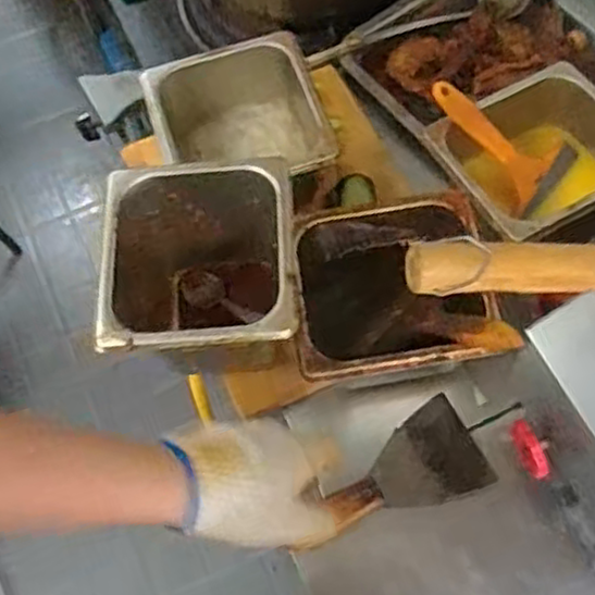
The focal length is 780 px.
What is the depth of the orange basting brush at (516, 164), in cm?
73.8
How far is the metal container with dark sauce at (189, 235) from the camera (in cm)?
70.2
